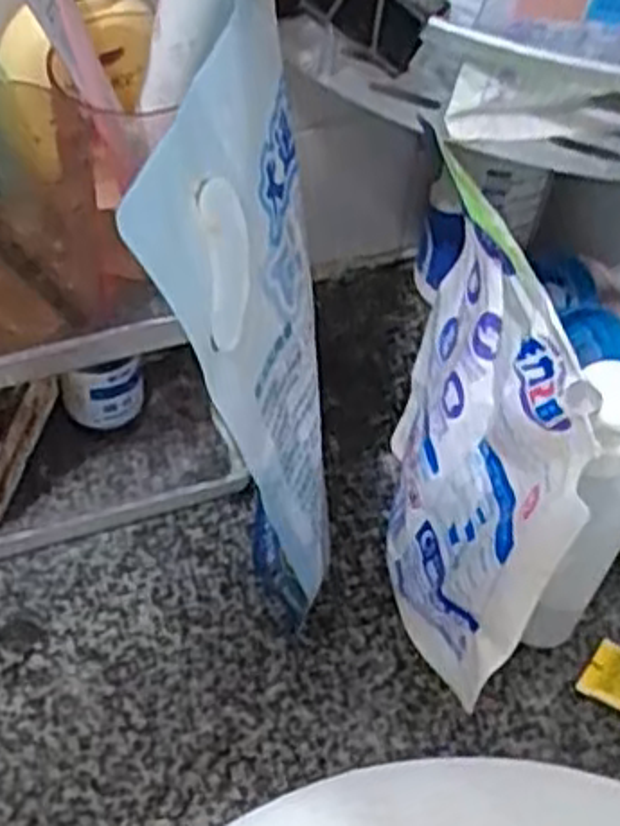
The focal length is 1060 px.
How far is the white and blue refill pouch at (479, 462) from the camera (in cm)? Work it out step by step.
Edges: (503, 219), (458, 701)
Actual span ≈ 21.5 cm
Apparent span = √((503 − 458)² + (701 − 219)²) = 484 px
Depth = focal length × actual span ÷ apparent span = 1060 × 21.5 ÷ 484 = 47.1 cm
